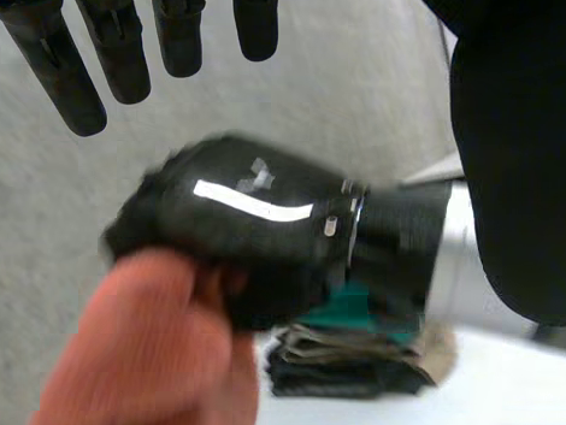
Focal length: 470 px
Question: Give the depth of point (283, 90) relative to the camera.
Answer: That's 126.3 centimeters.

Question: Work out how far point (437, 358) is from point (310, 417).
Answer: That's roughly 17.9 centimeters.

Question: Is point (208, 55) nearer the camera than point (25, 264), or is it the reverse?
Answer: It looks like point (25, 264) is nearer.

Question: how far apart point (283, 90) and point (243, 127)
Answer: Straight line: 22.6 centimeters.

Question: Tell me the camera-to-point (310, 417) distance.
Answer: The depth is 58.8 centimeters.

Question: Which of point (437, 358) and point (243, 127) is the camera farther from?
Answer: That's point (243, 127).

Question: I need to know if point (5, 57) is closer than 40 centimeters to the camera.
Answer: No.

